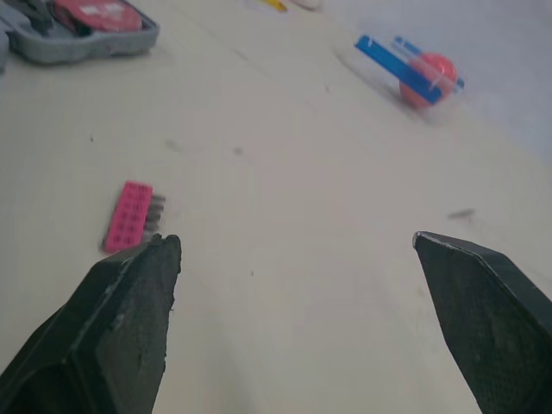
The estimated depth of the spot at 148,385 from the camera is 7.1cm.
Measured from the camera, the farther of the spot at 330,56 and the spot at 511,349 is the spot at 330,56.
The estimated depth of the spot at 448,269 from the camera is 8.3cm.
Comparing the spot at 345,63 with the spot at 449,316, the object at greater depth is the spot at 345,63.
distance from the spot at 148,385 to the spot at 330,56 is roughly 52.8cm
